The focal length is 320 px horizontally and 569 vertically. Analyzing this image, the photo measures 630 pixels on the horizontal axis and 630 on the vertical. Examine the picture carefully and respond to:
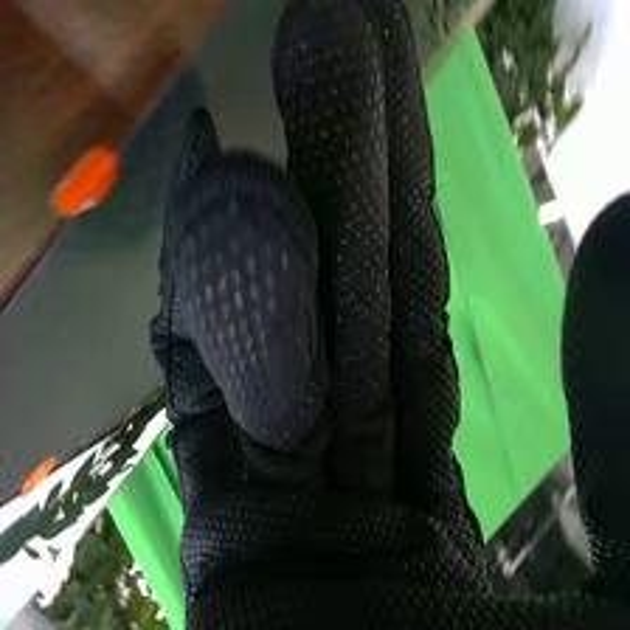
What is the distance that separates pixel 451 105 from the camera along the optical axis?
4.081ft

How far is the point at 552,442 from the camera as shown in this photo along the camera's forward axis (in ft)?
4.28

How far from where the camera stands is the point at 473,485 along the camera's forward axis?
4.196 feet

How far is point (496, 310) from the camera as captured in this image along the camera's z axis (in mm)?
1264

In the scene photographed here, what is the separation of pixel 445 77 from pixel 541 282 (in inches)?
23.49

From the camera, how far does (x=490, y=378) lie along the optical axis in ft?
4.18

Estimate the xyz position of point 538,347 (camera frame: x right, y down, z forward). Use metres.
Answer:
(0.887, 0.079, 1.269)

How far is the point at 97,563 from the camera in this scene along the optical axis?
2159 mm

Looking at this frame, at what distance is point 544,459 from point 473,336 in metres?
0.43

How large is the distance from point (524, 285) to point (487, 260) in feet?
0.52

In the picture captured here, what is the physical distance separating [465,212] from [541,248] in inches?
12.37

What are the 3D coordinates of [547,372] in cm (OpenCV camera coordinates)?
(92.6, 13.7, 127.6)

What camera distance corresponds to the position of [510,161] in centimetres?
125.4

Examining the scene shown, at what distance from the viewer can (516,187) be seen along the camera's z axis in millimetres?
1253

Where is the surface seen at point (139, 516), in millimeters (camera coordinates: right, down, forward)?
(-628, 402, 1106)

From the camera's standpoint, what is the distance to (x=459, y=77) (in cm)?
124.5
